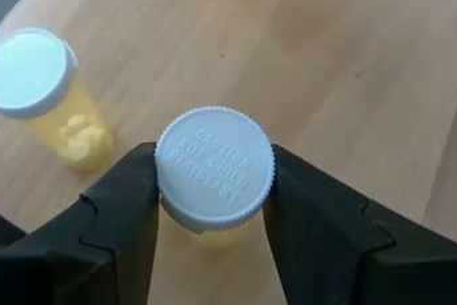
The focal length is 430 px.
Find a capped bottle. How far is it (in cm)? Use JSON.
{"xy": [213, 164], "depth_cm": 9.4}
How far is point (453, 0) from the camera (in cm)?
18.2
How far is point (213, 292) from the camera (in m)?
0.143
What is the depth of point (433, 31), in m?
0.176
